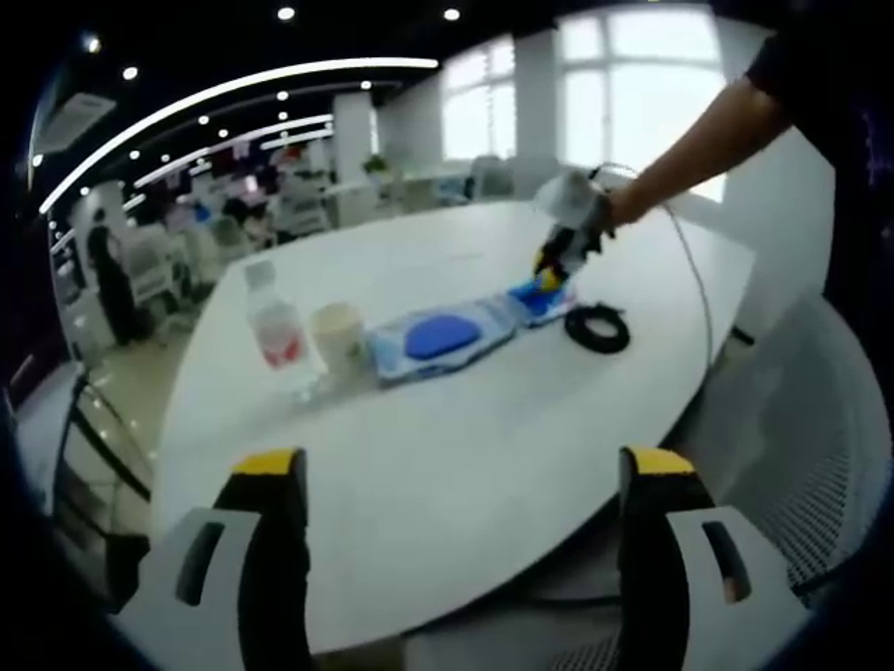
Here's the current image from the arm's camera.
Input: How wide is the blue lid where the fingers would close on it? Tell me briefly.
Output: Approximately 4.1 inches.
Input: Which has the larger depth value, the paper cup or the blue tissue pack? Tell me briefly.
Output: The farther one is the blue tissue pack.
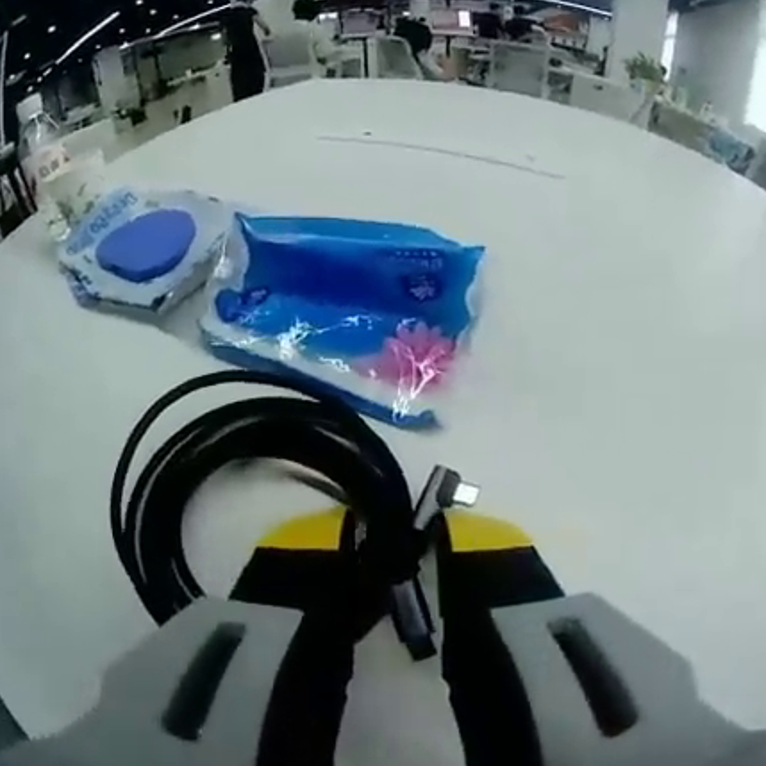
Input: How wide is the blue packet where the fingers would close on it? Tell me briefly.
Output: Approximately 3.0 inches.
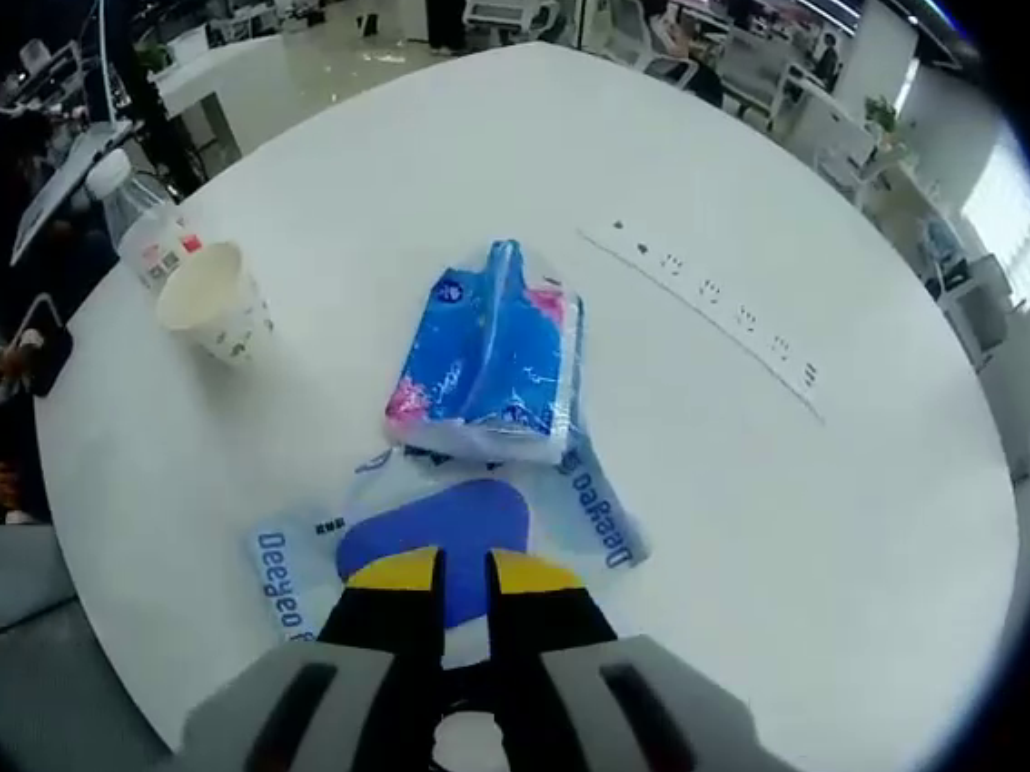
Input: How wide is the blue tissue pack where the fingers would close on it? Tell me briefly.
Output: Approximately 4.2 inches.
